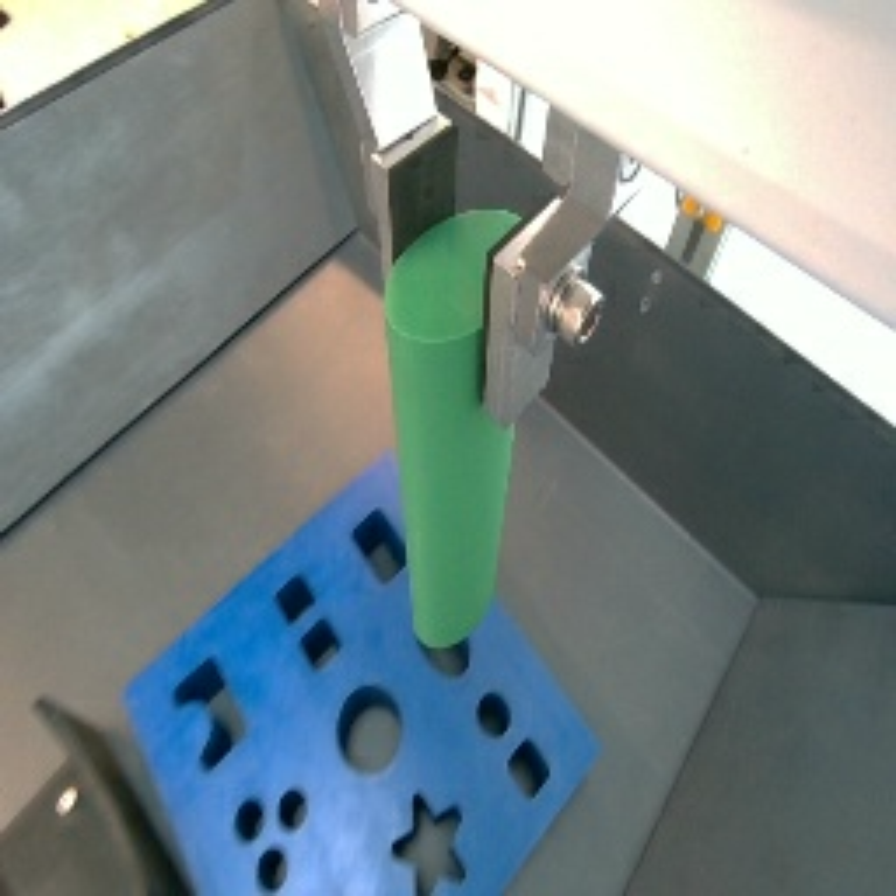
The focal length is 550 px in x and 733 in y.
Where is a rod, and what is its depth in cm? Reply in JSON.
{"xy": [446, 456], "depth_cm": 15.7}
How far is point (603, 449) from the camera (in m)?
0.505
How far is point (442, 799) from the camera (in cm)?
34.1
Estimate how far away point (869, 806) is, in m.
0.312
